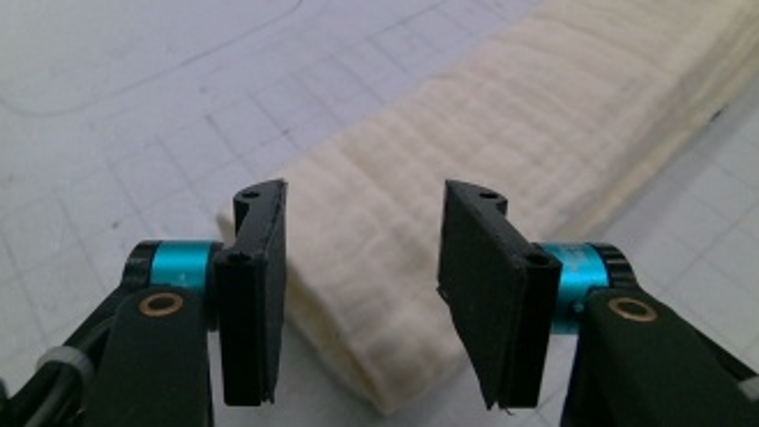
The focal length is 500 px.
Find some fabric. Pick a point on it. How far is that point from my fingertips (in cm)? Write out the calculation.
Where the fingertips would meet: at (358, 231), depth ≈ 11.4 cm
Fabric: at (566, 111), depth ≈ 16.4 cm
Ahead = object depth - fingertip depth = 16.4 - 11.4 = 5.0 cm
Right of the fingertips ≈ 7.3 cm
Down from the fingertips ≈ -3.6 cm
Straight-line distance = √(ahead² + right² + down²) = √(5.0² + 7.3² + (-3.6)²) = 9.6 cm
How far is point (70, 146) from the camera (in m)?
0.181
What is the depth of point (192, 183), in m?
0.172
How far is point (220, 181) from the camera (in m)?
0.173
